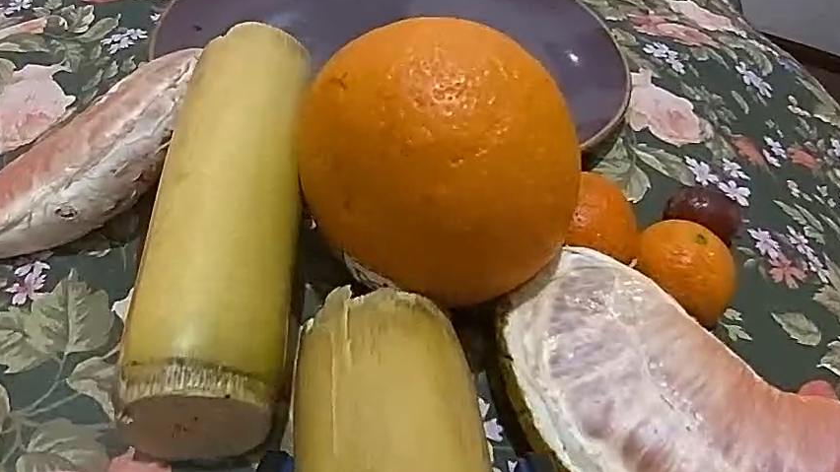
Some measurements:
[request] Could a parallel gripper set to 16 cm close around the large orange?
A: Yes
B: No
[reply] A
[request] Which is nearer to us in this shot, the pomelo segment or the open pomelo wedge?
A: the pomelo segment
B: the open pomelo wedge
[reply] B
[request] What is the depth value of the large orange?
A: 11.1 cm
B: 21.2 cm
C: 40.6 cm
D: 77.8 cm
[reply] A
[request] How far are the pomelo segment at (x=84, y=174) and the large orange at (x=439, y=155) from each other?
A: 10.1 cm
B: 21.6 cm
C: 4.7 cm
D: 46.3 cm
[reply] A
